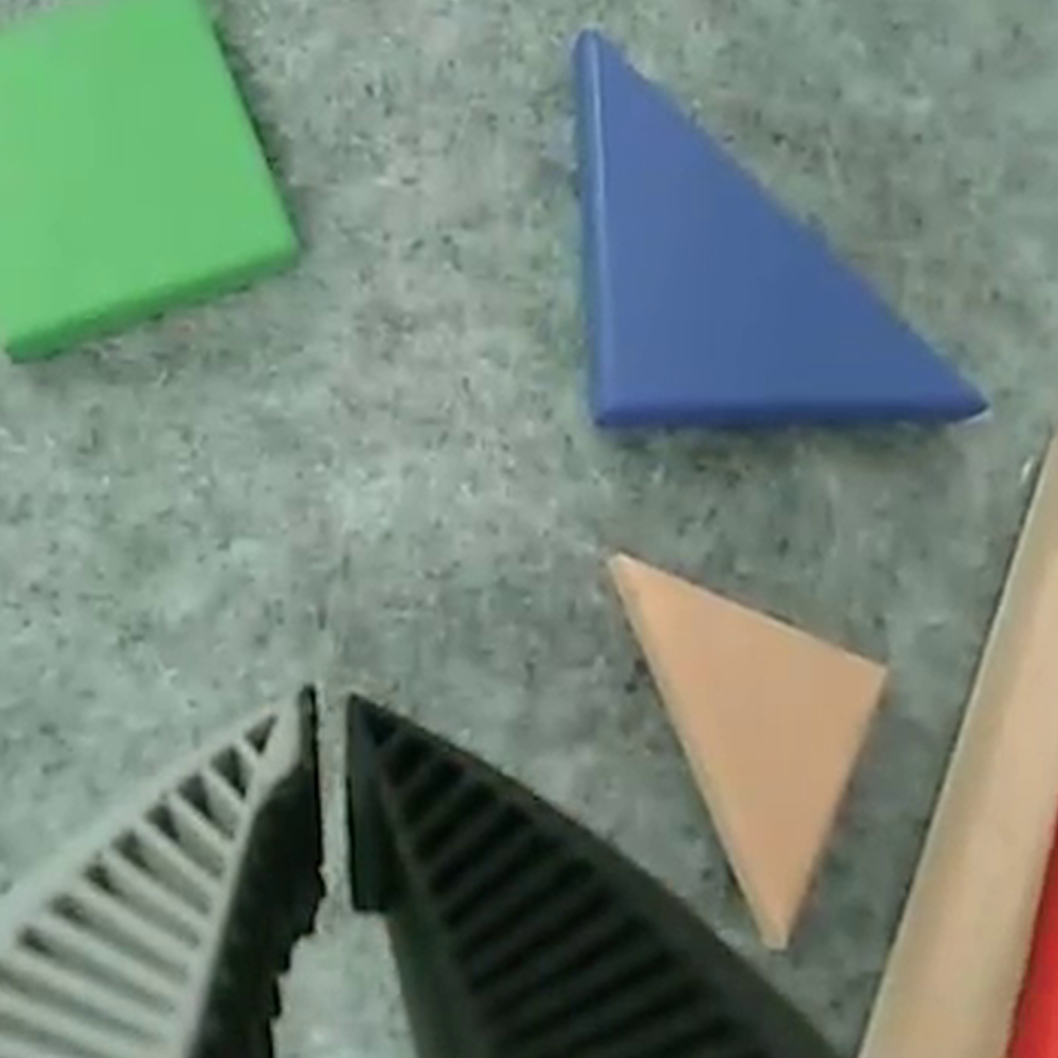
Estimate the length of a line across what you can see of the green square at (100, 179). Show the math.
Actual span ≈ 3.4 cm
Endpoints: (41, 12), (149, 317)
Span in pixels = √((149 - 41)² + (317 - 12)²) = 324 px
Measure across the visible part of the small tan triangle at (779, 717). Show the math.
Actual span ≈ 2.3 cm
Endpoints: (687, 756), (886, 674)
Span in pixels = √((886 - 687)² + (756 - 674)²) = 215 px
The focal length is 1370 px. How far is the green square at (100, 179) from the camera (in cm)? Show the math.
Distance from the camera = focal length × actual span / span in pixels = 1370 × 3.4 / 324 = 14.4 cm
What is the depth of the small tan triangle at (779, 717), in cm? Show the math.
Distance from the camera = focal length × actual span / span in pixels = 1370 × 2.3 / 215 = 14.7 cm
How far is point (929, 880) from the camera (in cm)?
15.7
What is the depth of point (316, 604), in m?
0.156
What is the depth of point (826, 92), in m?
0.168
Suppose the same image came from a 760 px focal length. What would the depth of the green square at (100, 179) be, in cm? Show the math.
Distance from the camera = focal length × actual span / span in pixels = 760 × 3.4 / 324 = 8.0 cm
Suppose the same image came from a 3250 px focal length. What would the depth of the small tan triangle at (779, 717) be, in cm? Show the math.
Distance from the camera = focal length × actual span / span in pixels = 3250 × 2.3 / 215 = 34.8 cm
